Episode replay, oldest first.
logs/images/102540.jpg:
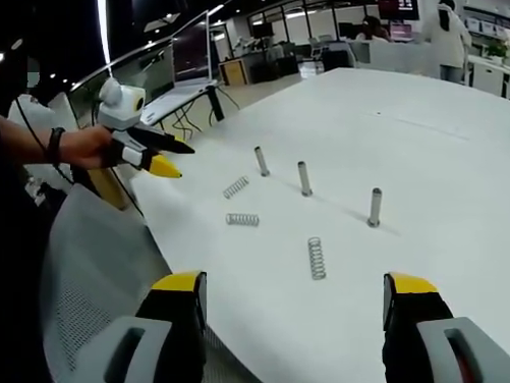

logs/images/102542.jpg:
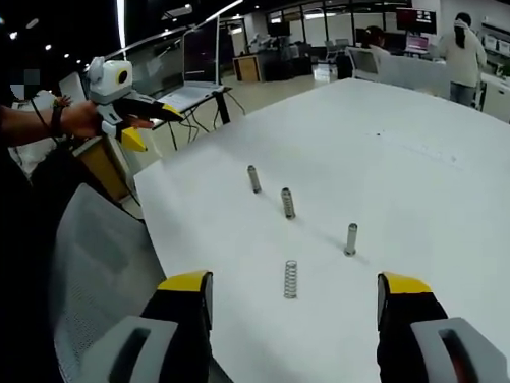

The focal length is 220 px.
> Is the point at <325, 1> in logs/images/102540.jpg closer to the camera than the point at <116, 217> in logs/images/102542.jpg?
No
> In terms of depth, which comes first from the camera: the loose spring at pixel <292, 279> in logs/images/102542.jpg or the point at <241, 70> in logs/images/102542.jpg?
The loose spring at pixel <292, 279> in logs/images/102542.jpg
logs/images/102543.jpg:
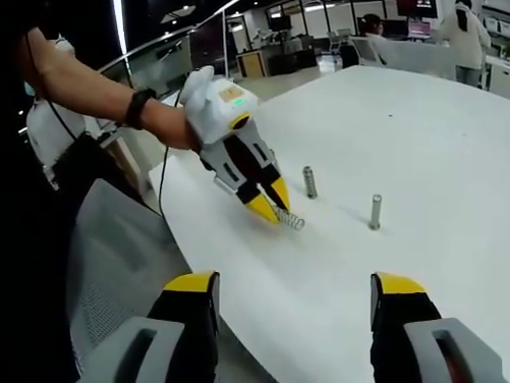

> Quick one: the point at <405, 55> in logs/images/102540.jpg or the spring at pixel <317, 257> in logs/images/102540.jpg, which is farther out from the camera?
The point at <405, 55> in logs/images/102540.jpg
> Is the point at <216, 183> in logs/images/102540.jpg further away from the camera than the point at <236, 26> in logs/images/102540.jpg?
No
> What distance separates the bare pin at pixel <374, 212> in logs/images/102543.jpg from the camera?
~0.24 m
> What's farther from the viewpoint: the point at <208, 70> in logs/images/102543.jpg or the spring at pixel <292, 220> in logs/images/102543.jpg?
The spring at pixel <292, 220> in logs/images/102543.jpg
